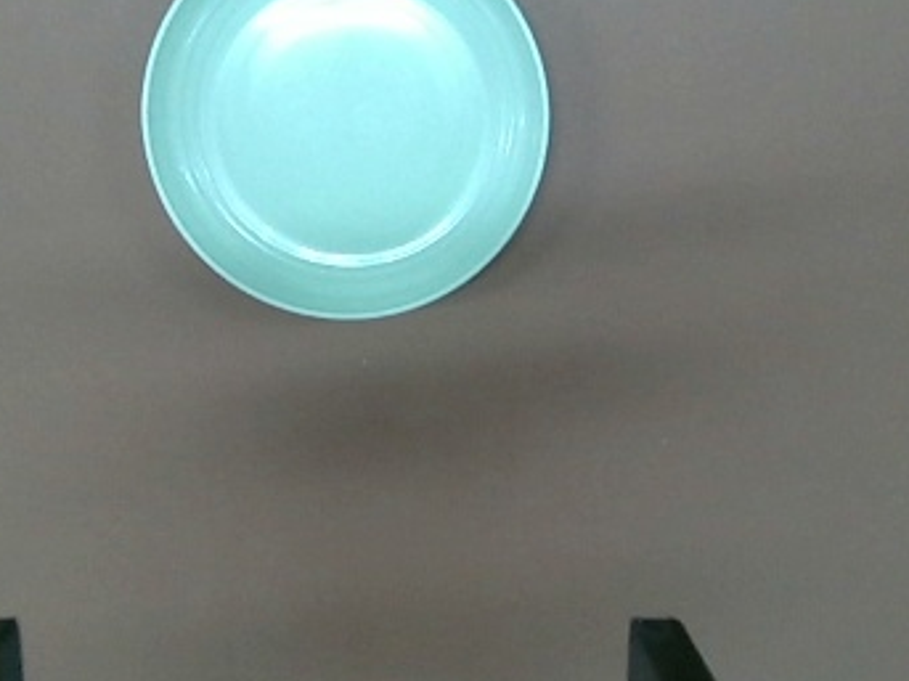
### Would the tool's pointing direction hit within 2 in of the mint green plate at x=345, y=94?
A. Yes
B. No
B

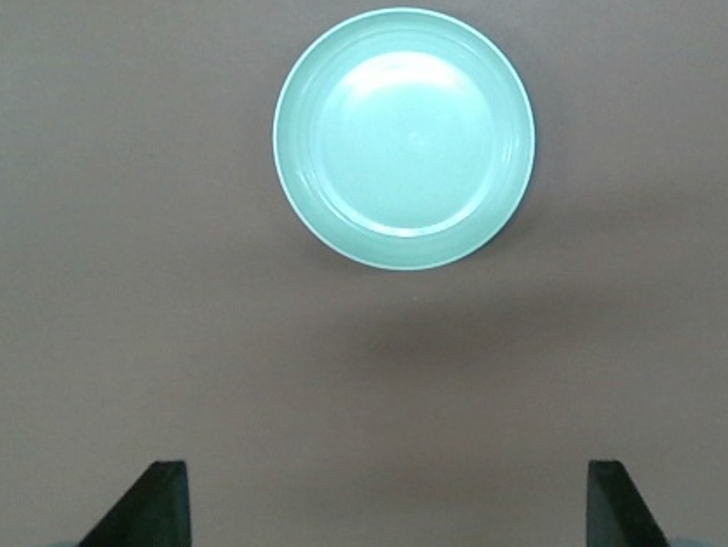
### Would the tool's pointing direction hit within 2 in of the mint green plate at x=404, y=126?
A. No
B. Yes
A

